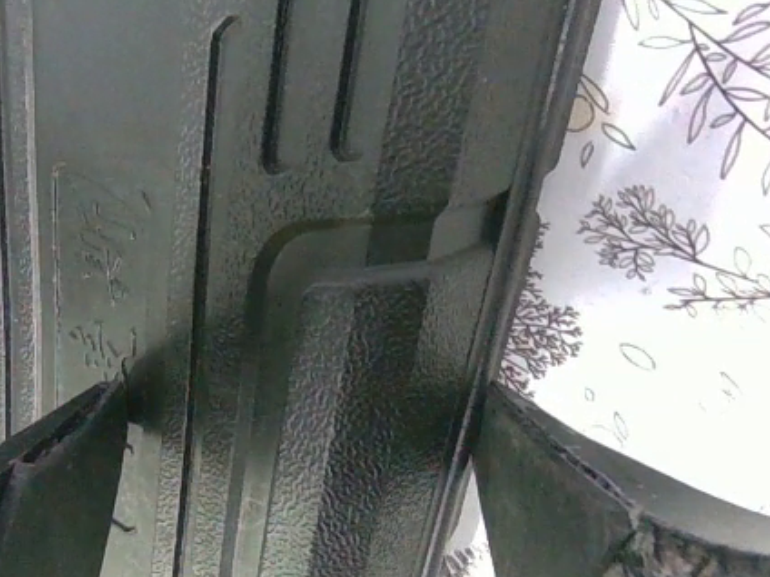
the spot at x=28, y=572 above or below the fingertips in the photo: Below.
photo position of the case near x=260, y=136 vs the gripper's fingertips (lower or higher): Higher.
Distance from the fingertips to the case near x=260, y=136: 6 centimetres.
